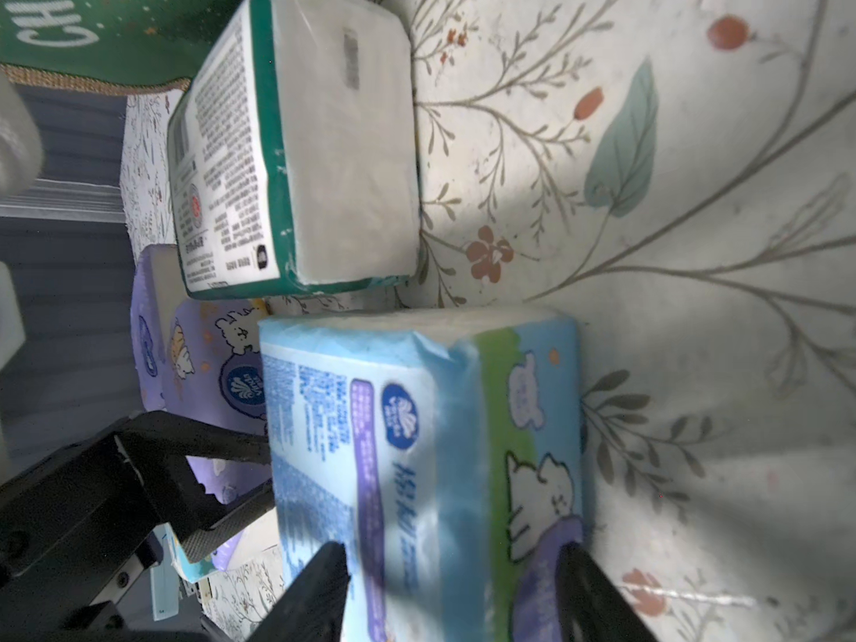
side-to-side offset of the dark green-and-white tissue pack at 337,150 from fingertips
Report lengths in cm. 3.9 cm left
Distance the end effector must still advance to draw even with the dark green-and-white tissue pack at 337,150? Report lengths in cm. ~7.6 cm
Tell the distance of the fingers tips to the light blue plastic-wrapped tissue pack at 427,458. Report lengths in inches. ~1.3 in
